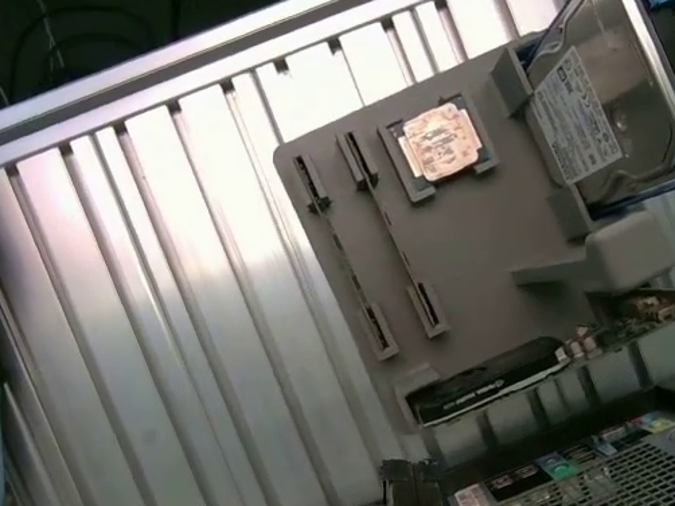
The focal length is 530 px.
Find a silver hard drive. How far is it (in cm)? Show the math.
Pixel: (609, 115)
Endpoints: (563, 10), (642, 191)
Size in pixels = sqrt((642 - 563)^2 + (191 - 10)^2) = 197 px
Physical size: about 10.0 cm
Depth = focal length * physical size / size in pixels = 530 * 10.0 / 197 = 26.9 cm
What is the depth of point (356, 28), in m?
0.368
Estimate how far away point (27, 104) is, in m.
0.358
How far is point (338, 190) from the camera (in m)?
0.359
